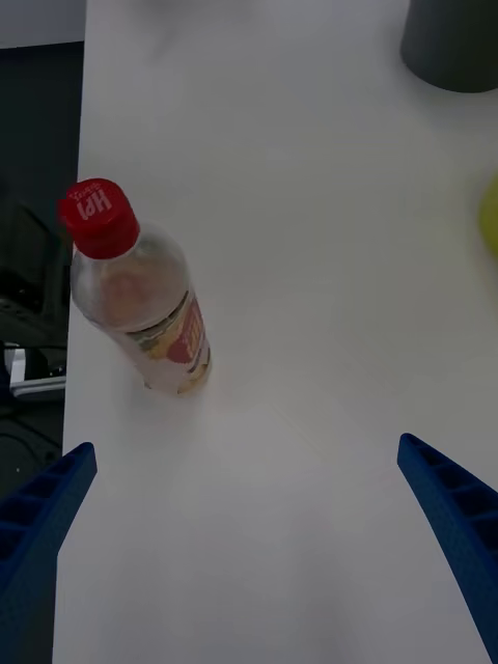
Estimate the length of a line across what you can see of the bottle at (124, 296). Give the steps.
Physical span ≈ 6.1 cm
Endpoints: (94, 324), (177, 249)
Span in pixels = sqrt((177 - 94)^2 + (324 - 249)^2) = 112 px
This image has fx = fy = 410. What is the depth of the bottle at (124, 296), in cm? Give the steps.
Distance from the camera = focal length * physical span / span in pixels = 410 * 6.1 / 112 = 22.3 cm
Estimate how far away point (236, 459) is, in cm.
32.7
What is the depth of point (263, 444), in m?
0.333
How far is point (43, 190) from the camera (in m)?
1.430
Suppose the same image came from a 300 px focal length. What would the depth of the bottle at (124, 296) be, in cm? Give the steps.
Distance from the camera = focal length * physical span / span in pixels = 300 * 6.1 / 112 = 16.3 cm
